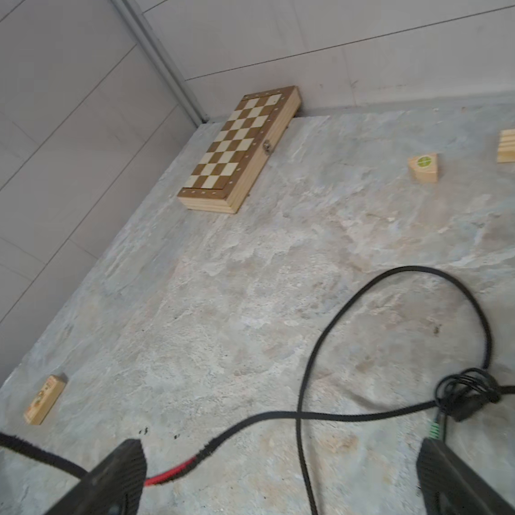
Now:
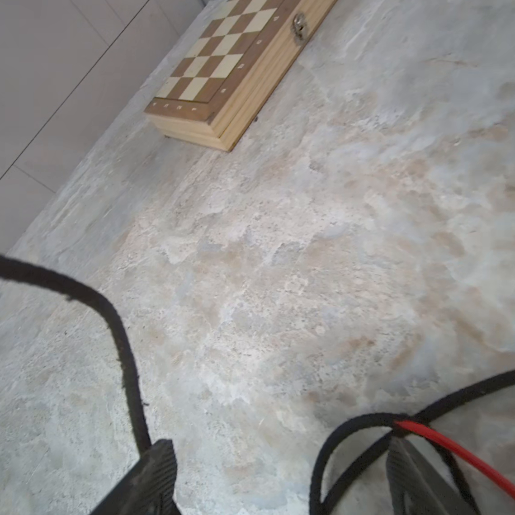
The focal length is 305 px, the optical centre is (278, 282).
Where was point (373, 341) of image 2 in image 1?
[322, 282]
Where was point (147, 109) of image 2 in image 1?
[178, 194]
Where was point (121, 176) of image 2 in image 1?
[160, 235]
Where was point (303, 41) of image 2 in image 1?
[269, 153]
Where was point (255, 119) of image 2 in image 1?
[248, 195]
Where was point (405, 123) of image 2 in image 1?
[325, 192]
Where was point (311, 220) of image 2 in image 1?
[288, 240]
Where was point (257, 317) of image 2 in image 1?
[268, 288]
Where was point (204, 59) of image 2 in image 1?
[213, 165]
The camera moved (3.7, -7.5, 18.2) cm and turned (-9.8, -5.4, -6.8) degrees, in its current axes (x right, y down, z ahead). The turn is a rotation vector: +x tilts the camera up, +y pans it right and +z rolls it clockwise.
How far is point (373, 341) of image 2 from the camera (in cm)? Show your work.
Same point in image 1: (322, 282)
Lens distortion: small
Corrected for the turn = (322, 282) rotated by (9.8, 5.4, 6.8) degrees = (355, 236)
Disparity in y = 236 − 341 = -105 px
Pixels from centre = 236 − 282 = -46 px
Depth = (focal length × move down − pixels from centre × move ahead) ÷ disparity = (305 × (-7.5) − (-46) × 18.2) ÷ (-105) = (-2287.5 − (-837.2)) ÷ (-105) = -1450.3 ÷ (-105) = 13.8 cm
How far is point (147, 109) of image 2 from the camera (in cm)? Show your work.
Same point in image 1: (178, 194)
Lens distortion: small, but non-square pixels can throw off triangulation
Depth ≈ 31.2 cm
